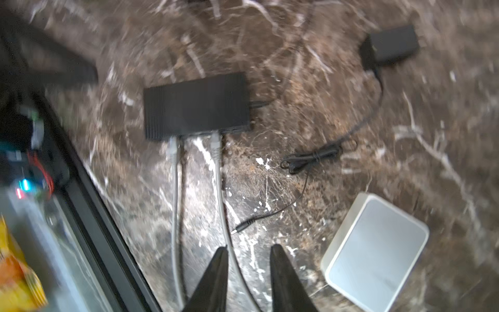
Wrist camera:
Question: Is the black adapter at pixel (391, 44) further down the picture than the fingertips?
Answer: No.

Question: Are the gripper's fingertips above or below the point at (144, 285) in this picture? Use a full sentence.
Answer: The gripper's fingertips appear above the point at (144, 285) in the picture.

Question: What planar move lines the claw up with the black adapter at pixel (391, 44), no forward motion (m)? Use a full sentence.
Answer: In its own frame, the gripper should go toward the black adapter at pixel (391, 44) by 0.168 m right and 0.103 m up.

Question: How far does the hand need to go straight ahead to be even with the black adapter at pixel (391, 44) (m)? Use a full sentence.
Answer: Measured along the approach axis, the fingertips are short of the black adapter at pixel (391, 44) by 0.172 m.

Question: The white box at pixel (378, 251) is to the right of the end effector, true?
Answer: Yes.

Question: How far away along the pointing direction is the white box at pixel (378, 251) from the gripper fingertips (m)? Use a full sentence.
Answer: Along where the gripper points, the separation between its tips and the white box at pixel (378, 251) is 0.060 m.

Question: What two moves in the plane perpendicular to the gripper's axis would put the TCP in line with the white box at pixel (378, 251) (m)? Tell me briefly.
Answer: Move 0.139 m right and 0.083 m down.

